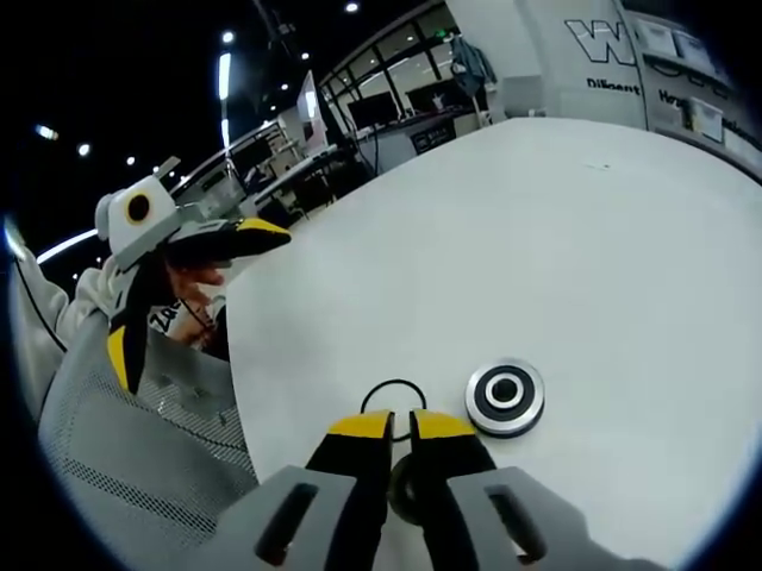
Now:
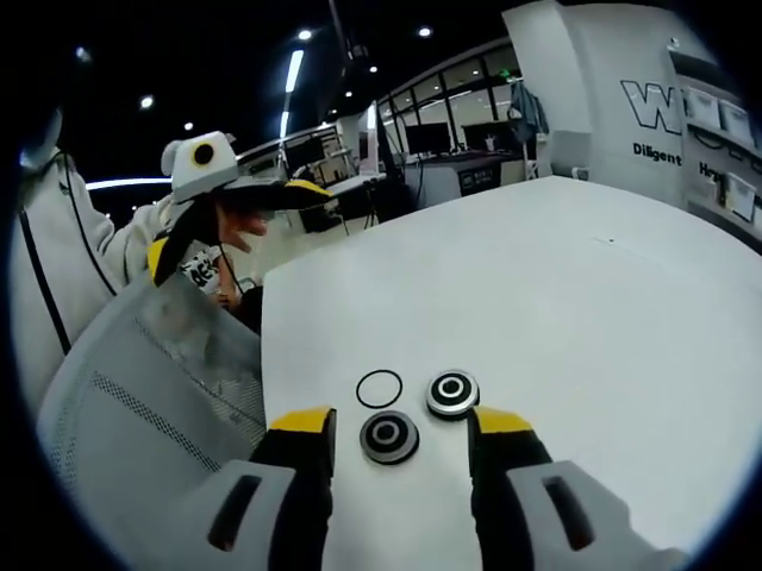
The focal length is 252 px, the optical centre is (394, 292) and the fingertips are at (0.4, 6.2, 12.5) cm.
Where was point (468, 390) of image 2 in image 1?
[531, 390]
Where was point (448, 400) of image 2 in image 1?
[503, 411]
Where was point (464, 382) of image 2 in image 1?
[523, 378]
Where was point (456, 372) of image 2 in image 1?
[505, 364]
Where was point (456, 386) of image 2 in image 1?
[512, 387]
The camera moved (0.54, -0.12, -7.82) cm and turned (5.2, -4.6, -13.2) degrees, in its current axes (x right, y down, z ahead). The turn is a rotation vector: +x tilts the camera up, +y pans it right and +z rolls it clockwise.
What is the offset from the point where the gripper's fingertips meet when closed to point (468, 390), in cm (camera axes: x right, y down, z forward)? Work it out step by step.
Match in image 1: (531, 390)
Lens distortion: too large to triangulate
Estimated depth ≈ 17.5 cm
Right of the camera ≈ 5.6 cm
Down from the camera ≈ 7.4 cm
Offset = (right, down, depth) - fingertips = (5.6, 7.4, 17.5) - (0.4, 6.2, 12.5) = (5.2, 1.2, 5.0) cm
Would closing now pinch that exact spot? no
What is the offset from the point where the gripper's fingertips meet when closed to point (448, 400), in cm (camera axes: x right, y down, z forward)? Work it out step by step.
Match in image 1: (503, 411)
Lens distortion: too large to triangulate
Estimated depth ≈ 17.3 cm
Right of the camera ≈ 4.0 cm
Down from the camera ≈ 8.0 cm
Offset = (right, down, depth) - fingertips = (4.0, 8.0, 17.3) - (0.4, 6.2, 12.5) = (3.6, 1.8, 4.8) cm
Would closing now pinch that exact spot? no
